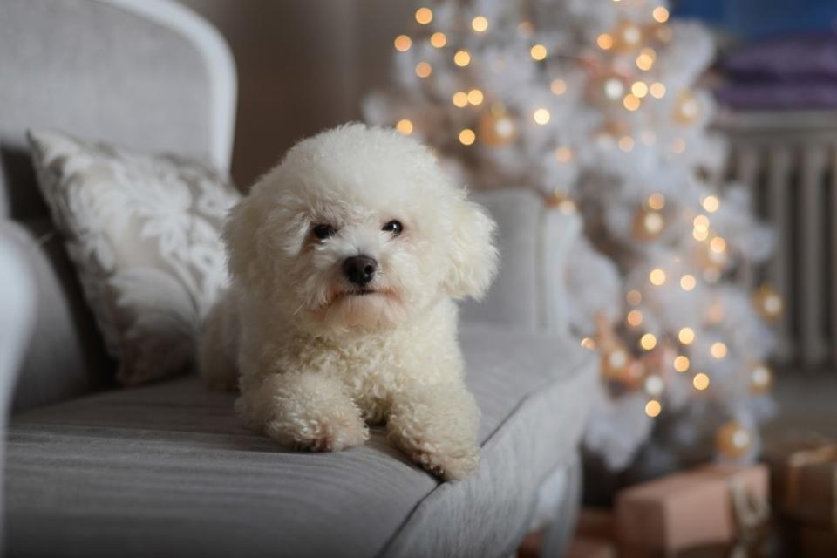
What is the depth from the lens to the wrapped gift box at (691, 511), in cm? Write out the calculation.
Opposite edges: (613, 513), (768, 511)
Actual size across the line of sight ≈ 37.0 cm
Size in pixels = sqrt((768 - 613)^2 + (513 - 511)^2) = 155 px
Focal length ≈ 870 px
Distance = focal length * actual size / size in pixels = 870 * 37.0 / 155 = 207.7 cm
